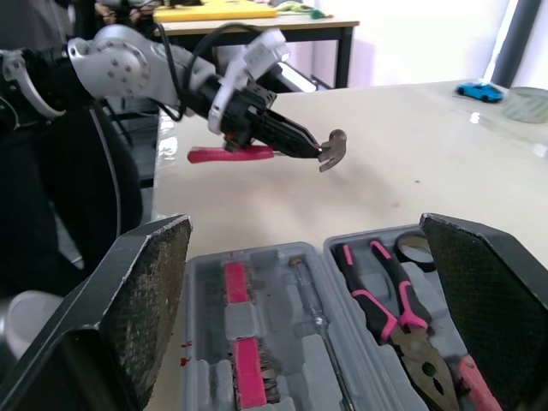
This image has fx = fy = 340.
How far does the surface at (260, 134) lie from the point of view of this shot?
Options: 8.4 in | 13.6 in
13.6 in
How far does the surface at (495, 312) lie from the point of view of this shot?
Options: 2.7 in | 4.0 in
2.7 in
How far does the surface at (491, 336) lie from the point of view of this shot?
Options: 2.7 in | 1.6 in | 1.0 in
2.7 in
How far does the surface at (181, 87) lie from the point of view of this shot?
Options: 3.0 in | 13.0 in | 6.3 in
13.0 in
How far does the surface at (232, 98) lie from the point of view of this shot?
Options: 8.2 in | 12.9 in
12.9 in
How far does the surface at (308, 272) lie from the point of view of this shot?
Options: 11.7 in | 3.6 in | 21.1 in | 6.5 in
11.7 in
